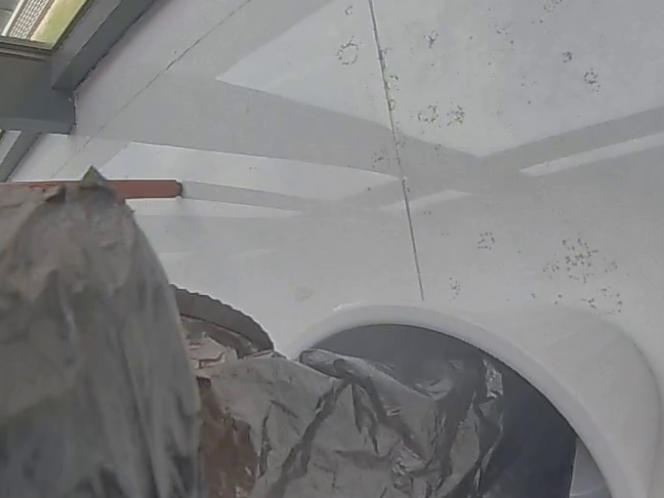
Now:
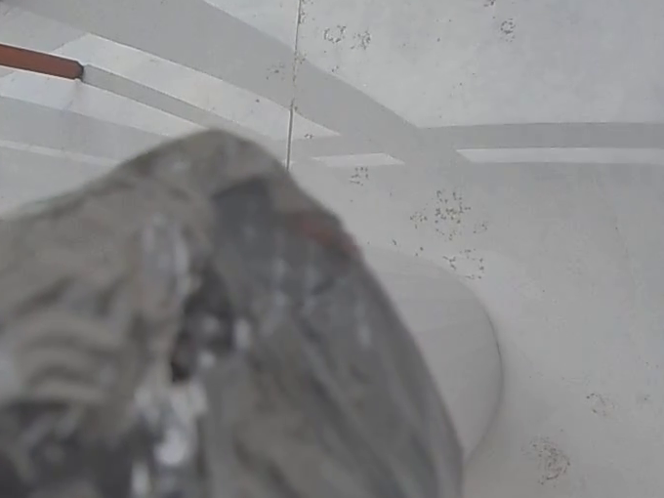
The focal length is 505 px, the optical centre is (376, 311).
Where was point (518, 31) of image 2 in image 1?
[601, 79]
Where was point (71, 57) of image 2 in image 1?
[167, 177]
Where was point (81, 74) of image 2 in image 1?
[181, 191]
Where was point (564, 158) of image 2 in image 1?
out of view
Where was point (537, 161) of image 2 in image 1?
[648, 195]
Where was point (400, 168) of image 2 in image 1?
[523, 226]
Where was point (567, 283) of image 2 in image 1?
out of view
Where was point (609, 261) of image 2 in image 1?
out of view
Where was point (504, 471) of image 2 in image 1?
out of view
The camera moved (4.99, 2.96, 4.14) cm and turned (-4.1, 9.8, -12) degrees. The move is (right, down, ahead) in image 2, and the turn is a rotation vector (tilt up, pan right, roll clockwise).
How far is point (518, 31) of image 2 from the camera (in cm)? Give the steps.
In image 1: (601, 79)
Lens distortion: too large to triangulate
Depth ≈ 34.2 cm
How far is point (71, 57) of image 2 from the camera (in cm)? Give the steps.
In image 1: (167, 177)
Lens distortion: too large to triangulate
Depth ≈ 62.0 cm
